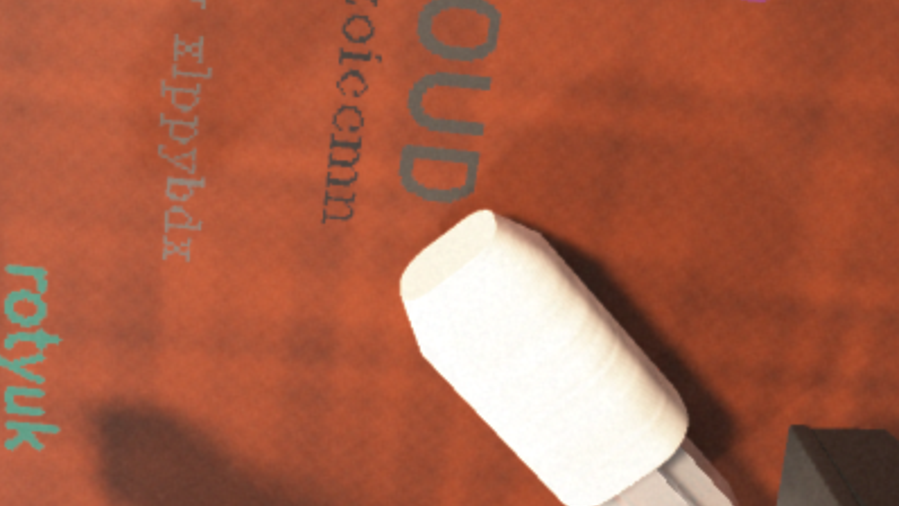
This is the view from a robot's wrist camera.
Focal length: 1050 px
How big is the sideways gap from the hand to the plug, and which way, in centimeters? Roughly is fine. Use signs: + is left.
-2

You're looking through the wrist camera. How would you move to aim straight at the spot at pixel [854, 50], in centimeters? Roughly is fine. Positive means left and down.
-5, -4

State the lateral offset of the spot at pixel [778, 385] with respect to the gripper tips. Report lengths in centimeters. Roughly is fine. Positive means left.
-5

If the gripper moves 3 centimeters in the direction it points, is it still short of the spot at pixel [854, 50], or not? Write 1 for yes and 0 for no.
0

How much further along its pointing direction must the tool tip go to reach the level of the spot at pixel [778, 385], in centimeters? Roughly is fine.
2

